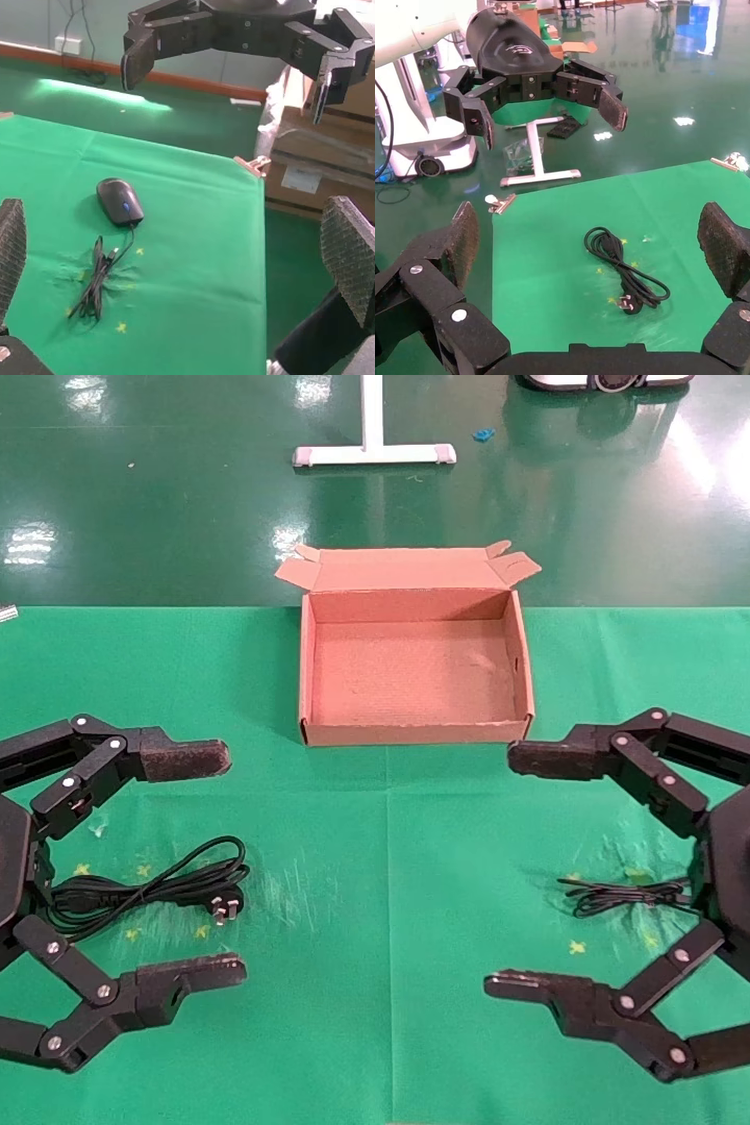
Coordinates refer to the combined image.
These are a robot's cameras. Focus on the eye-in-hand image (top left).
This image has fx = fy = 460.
width of the black mouse located at [118, 202] ... 2.3 inches
